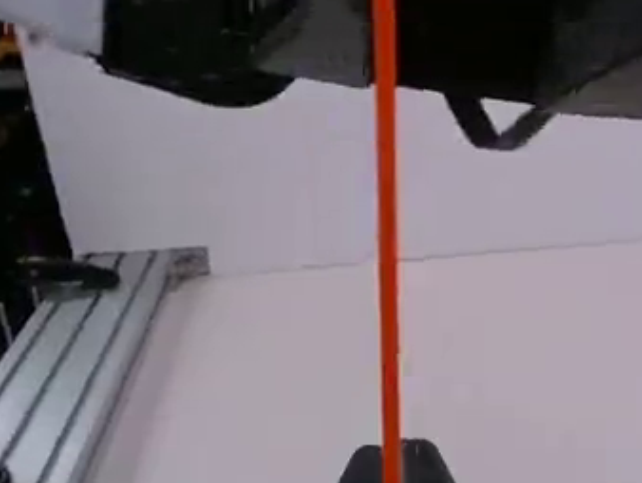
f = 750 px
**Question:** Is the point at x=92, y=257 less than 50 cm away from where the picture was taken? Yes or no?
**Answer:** no

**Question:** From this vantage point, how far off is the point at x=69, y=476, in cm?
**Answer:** 58.6 cm

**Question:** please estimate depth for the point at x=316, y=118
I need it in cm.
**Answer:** 81.6 cm

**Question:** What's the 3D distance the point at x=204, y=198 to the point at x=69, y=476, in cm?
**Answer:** 36.1 cm

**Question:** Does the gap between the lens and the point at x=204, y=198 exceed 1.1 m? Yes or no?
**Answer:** no

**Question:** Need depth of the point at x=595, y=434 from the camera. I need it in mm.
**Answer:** 600 mm

